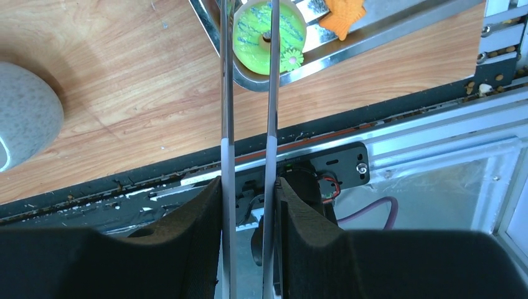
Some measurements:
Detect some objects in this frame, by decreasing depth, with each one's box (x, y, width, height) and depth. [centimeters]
- metal tray: [189, 0, 293, 92], 24.8 cm
- gray speckled cup: [0, 62, 64, 110], 24.2 cm
- green donut: [233, 0, 73, 75], 22.0 cm

